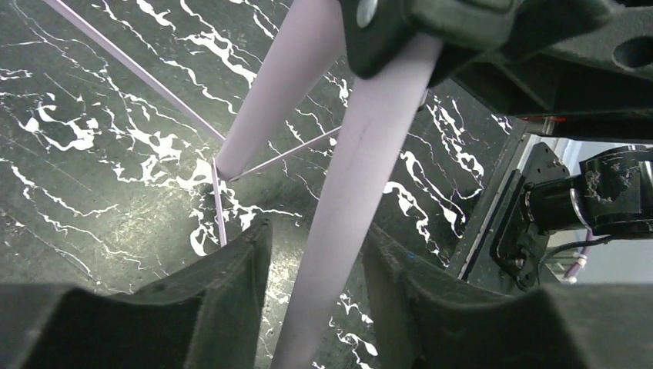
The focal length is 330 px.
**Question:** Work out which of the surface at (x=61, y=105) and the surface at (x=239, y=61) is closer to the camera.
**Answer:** The surface at (x=61, y=105)

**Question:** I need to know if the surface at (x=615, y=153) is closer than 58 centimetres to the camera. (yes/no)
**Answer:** Yes

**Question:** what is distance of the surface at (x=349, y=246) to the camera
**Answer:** 7.7 centimetres

